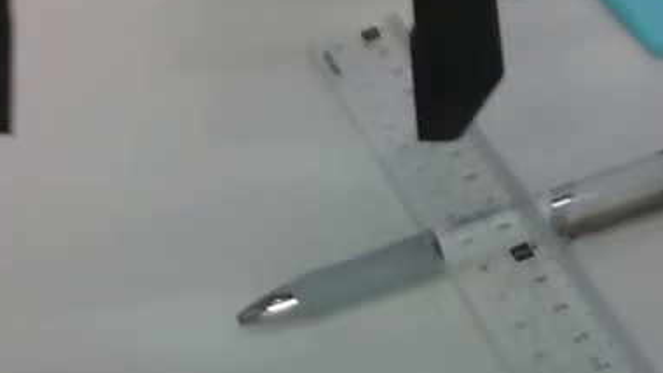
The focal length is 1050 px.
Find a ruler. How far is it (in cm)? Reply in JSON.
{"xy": [571, 361], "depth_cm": 24.9}
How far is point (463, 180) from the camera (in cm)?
29.0
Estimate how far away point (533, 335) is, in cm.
25.6
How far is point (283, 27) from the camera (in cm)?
33.1
